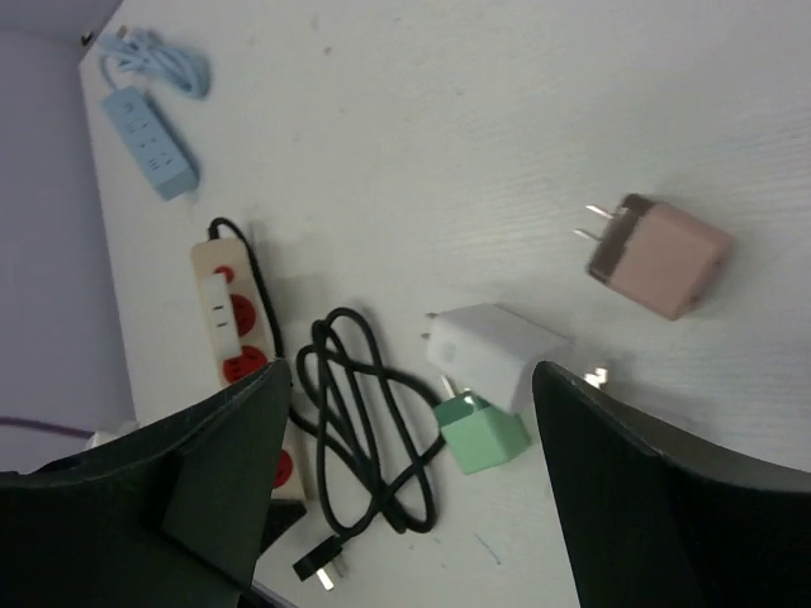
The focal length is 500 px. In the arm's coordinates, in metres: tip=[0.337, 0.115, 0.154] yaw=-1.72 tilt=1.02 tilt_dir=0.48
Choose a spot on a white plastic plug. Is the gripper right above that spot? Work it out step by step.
White plastic plug: at (485, 347)
Where the gripper would land: (606, 324)
Error right in the image: about -0.037 m
Error up in the image: about -0.010 m
Image right, in the arm's axes = (cos(yaw), sin(yaw)) = (cos(-1.72), sin(-1.72)) = (-0.149, -0.989)
Image up, in the arm's axes = (-sin(yaw), cos(yaw)) = (0.989, -0.149)
Move = error right * image right + error up * image up = -0.037 * (-0.149, -0.989) + (-0.010) * (0.989, -0.149) = (-0.004, 0.038) m
Target = tip + move = (0.337, 0.115) + (-0.004, 0.038) = (0.333, 0.153) m
Distance to move = sqrt((-0.004)^2 + 0.038^2) = 0.038 m
Lined up (within 0.02 m)? 0.038 >= 0.02, so no
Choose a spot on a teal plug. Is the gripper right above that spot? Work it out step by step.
Teal plug: at (485, 437)
Where the gripper would land: (606, 324)
Error right in the image: about -0.057 m
Error up in the image: about -0.067 m
Image right, in the arm's axes = (cos(yaw), sin(yaw)) = (cos(-1.72), sin(-1.72)) = (-0.149, -0.989)
Image up, in the arm's axes = (-sin(yaw), cos(yaw)) = (0.989, -0.149)
Move = error right * image right + error up * image up = -0.057 * (-0.149, -0.989) + (-0.067) * (0.989, -0.149) = (-0.058, 0.066) m
Target = tip + move = (0.337, 0.115) + (-0.058, 0.066) = (0.279, 0.181) m
Distance to move = sqrt((-0.058)^2 + 0.066^2) = 0.088 m
Lined up (within 0.02 m)? 0.088 >= 0.02, so no
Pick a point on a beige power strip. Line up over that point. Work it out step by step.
Beige power strip: at (229, 300)
Where the gripper would land: (606, 324)
Error right in the image: about -0.261 m
Error up in the image: about -0.001 m
Image right, in the arm's axes = (cos(yaw), sin(yaw)) = (cos(-1.72), sin(-1.72)) = (-0.149, -0.989)
Image up, in the arm's axes = (-sin(yaw), cos(yaw)) = (0.989, -0.149)
Move = error right * image right + error up * image up = -0.261 * (-0.149, -0.989) + (-0.001) * (0.989, -0.149) = (0.038, 0.258) m
Target = tip + move = (0.337, 0.115) + (0.038, 0.258) = (0.375, 0.373) m
Distance to move = sqrt(0.038^2 + 0.258^2) = 0.261 m
Already lined up (within 0.02 m)? 0.261 >= 0.02, so no
